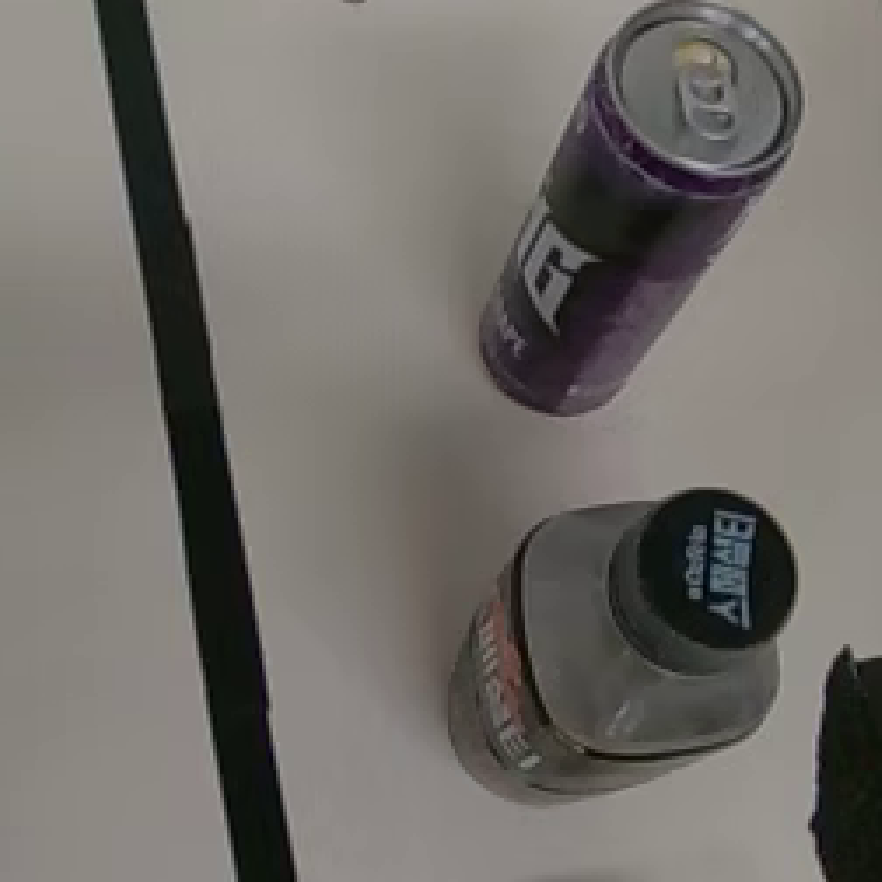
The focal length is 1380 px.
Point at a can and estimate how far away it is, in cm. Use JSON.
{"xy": [694, 103], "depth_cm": 35.8}
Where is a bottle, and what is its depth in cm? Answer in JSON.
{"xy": [614, 663], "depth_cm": 32.6}
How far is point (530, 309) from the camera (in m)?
0.441
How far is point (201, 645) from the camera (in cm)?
44.5
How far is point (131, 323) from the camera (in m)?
0.473
